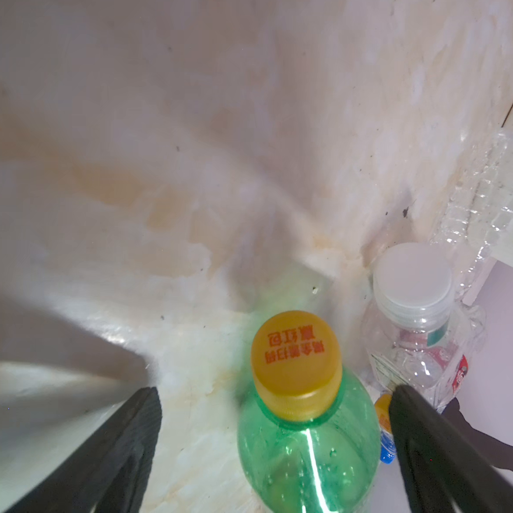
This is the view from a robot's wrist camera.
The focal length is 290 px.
- Is the white cap seen at (412, 273) sitting left or right of the fingertips? Return JSON.
- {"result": "right"}
- Across and up/down, how far is the yellow cap seen at (296, 353) from where the TCP is pointing, in centimeters? Return JSON. Positive means right and up.
- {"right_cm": 0.8, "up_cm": 1.8}
- the 3d offset from hand to the green bottle in hand frame
I need it in centimeters. Return JSON. Count right and up and forward as positive.
- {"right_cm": 1.2, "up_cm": -0.5, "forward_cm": -0.1}
- How much approach distance remains between the fingertips and the white cap seen at (412, 273), in centimeters? Return JSON.
- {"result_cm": 6.8}
